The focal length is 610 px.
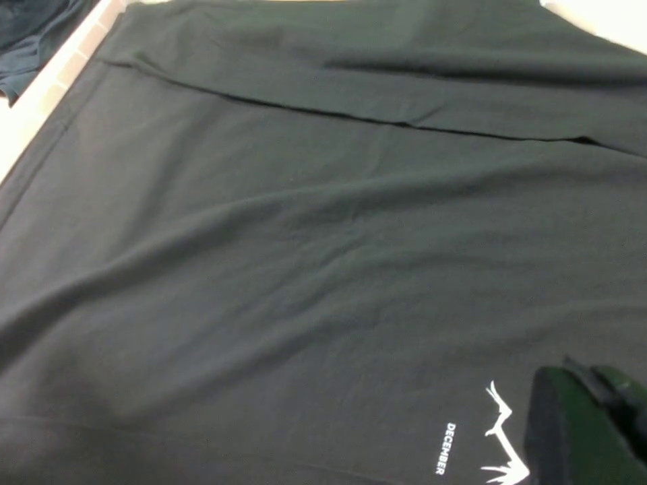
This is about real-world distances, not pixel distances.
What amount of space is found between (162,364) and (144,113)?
249 mm

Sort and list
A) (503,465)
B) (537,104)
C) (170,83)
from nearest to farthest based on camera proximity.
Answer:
1. (503,465)
2. (537,104)
3. (170,83)

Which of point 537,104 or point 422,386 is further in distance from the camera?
point 537,104

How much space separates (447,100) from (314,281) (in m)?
0.17

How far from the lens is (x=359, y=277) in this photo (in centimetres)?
39.9

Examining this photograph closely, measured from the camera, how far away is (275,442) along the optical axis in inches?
13.88

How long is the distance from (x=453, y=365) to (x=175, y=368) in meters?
0.18

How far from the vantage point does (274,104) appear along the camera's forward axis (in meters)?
0.50

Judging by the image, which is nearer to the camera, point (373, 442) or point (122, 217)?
point (373, 442)

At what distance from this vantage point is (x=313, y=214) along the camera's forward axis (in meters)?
0.43

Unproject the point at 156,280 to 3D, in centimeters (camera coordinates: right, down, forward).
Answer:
(-11.8, 2.7, 44.0)

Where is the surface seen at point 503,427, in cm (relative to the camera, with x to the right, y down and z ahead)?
(9.8, 10.0, 32.7)

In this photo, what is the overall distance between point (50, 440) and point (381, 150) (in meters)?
0.29

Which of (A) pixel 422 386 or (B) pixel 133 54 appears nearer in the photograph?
(A) pixel 422 386

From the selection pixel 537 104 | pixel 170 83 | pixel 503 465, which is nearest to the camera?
pixel 503 465

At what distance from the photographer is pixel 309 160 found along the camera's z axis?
46.1cm

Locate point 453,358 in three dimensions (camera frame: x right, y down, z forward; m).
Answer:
(0.076, 0.068, 0.354)

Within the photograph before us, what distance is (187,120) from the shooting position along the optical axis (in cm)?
52.7

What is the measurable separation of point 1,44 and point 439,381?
0.57 metres

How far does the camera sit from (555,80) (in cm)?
43.9

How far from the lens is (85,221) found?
490 millimetres

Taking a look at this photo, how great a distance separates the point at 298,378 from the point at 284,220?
0.389 ft

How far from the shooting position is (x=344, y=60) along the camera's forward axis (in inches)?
19.65
